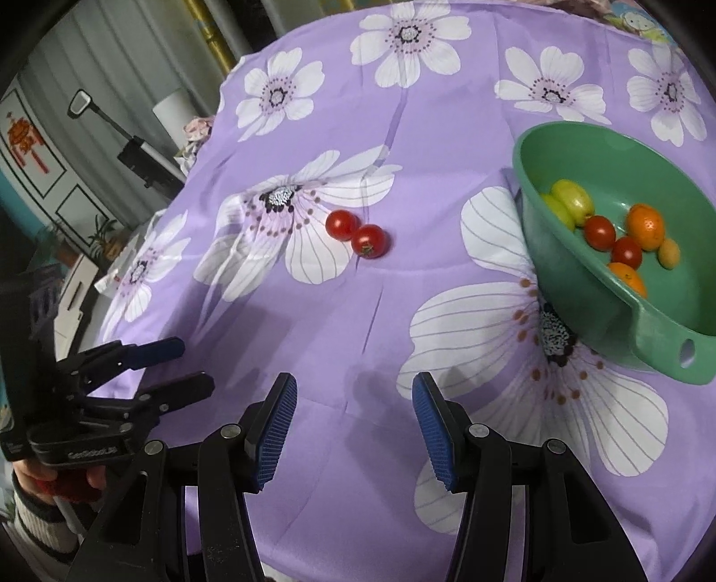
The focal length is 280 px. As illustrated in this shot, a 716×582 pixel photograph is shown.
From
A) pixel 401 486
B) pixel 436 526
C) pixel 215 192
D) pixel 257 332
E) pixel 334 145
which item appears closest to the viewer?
pixel 436 526

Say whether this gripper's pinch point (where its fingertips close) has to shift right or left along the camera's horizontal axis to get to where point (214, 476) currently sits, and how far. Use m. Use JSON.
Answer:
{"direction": "left", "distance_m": 0.038}

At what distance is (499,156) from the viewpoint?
0.22 meters

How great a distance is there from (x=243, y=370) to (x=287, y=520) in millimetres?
119

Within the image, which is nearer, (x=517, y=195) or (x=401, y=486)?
(x=401, y=486)

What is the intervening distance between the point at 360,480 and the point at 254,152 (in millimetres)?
537

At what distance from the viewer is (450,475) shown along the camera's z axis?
6.1 centimetres

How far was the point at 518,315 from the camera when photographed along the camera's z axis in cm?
13.0

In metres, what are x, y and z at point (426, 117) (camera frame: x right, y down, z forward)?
(0.104, -0.284, 0.333)

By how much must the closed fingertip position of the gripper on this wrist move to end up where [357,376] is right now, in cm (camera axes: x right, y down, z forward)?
(-0.1, 0.7, 4.2)

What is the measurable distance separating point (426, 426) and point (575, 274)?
0.319 ft

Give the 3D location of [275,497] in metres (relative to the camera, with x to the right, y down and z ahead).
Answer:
(-0.050, 0.117, 0.136)

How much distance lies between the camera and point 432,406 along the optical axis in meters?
0.09

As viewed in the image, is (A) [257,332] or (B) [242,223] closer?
(A) [257,332]

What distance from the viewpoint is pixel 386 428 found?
14.6 centimetres

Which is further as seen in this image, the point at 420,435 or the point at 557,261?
the point at 420,435

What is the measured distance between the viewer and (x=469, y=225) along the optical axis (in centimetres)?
18.2

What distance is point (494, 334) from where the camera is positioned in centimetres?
13.9

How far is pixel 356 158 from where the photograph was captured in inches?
12.09

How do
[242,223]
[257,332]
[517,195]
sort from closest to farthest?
[517,195], [257,332], [242,223]

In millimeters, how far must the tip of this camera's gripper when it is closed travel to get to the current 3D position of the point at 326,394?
50

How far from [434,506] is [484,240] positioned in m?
0.16

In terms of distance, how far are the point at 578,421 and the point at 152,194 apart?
2201 millimetres

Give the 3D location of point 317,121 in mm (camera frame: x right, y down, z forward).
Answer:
(-75, -352, 433)

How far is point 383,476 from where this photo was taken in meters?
0.13

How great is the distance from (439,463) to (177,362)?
23.7 cm

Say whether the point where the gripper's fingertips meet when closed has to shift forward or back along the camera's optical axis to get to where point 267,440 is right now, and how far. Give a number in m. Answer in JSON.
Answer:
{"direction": "back", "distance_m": 0.053}
